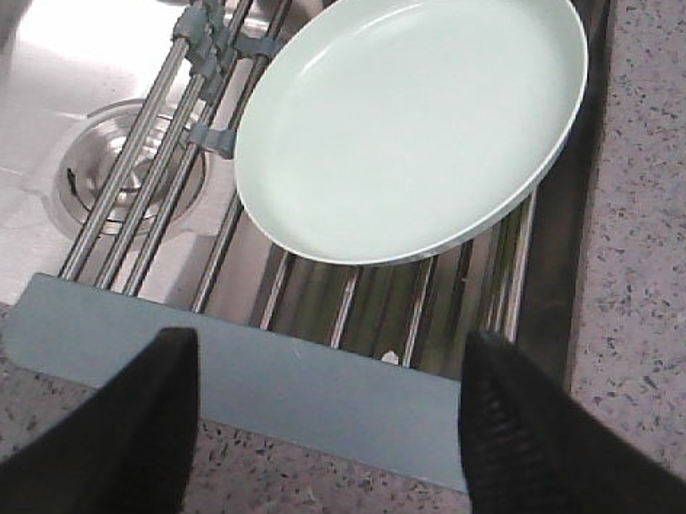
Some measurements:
Distance of pixel [172, 449] from the lens? [cm] Just the number.
Answer: 10.2
What's the camera-distance offset of pixel [336, 218] beyond pixel [643, 222]? [cm] Just the number.
Answer: 6.8
Along the camera's viewing axis, how much farther is pixel [513, 31] than pixel [314, 369]? [cm] Just the number.
Answer: 9.9
From this vantage point, how far off is the plate at [417, 111]? [cm] Just the number.
Answer: 35.4
